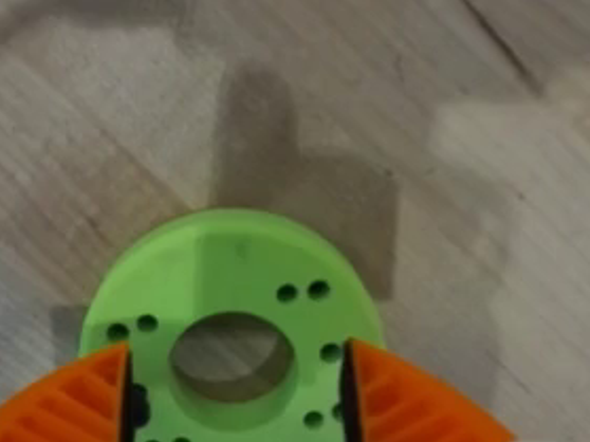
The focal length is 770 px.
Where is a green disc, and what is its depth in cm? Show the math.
Pixel: (229, 263)
Endpoints: (149, 393), (366, 293)
Apparent size = sqrt((366 - 149)^2 + (393 - 293)^2) = 239 px
Real size: about 6.4 cm
Depth = focal length * real size / apparent size = 770 * 6.4 / 239 = 20.6 cm
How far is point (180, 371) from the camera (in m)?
0.239
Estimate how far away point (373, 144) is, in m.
0.217
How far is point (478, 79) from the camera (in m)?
0.211
